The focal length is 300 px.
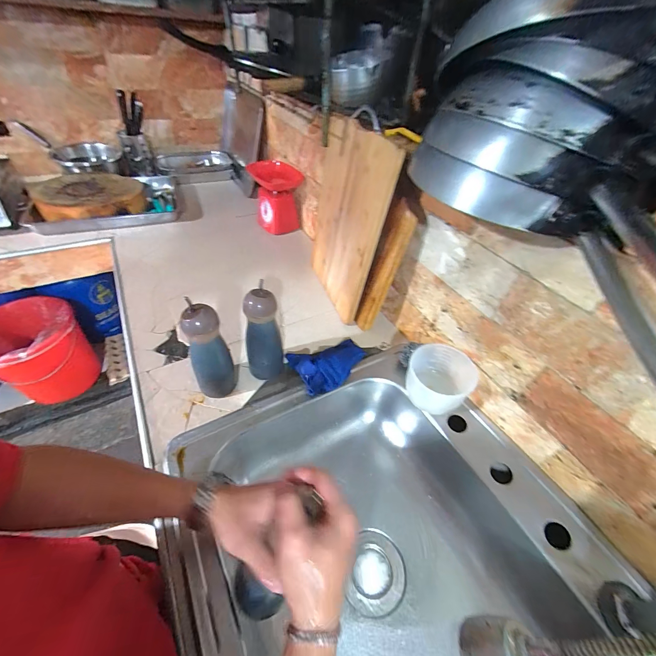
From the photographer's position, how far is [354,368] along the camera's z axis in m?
0.636

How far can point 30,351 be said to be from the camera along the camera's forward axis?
103.4 centimetres

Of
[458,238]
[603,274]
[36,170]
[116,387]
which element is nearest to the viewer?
[603,274]

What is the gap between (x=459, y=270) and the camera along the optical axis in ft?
1.728

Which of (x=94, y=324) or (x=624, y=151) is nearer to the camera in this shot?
(x=624, y=151)

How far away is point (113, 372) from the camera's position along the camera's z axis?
1381 millimetres

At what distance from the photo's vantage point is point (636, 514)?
40.3cm

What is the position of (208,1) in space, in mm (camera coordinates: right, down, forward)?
(-387, -1060, 965)

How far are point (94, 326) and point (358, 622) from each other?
1.555m

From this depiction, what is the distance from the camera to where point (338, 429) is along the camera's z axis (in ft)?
2.084

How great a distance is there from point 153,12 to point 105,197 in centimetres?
65.0

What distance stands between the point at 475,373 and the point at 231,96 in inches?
59.72

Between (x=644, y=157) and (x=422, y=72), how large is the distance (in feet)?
1.848

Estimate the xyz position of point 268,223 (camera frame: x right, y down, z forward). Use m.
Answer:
(-0.212, -0.375, 1.064)

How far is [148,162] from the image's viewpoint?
1.265 metres

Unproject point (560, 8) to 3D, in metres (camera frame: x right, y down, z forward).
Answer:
(0.215, -0.295, 0.275)

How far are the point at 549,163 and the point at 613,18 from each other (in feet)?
0.367

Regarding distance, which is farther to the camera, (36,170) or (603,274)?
(36,170)

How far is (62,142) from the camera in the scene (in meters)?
1.143

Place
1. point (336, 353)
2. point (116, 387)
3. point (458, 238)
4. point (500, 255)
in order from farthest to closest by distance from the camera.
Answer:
point (116, 387) > point (336, 353) > point (458, 238) > point (500, 255)

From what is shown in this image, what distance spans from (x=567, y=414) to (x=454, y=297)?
253 mm

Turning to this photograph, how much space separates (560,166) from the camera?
31.8 centimetres

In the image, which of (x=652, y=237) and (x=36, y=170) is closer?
(x=652, y=237)
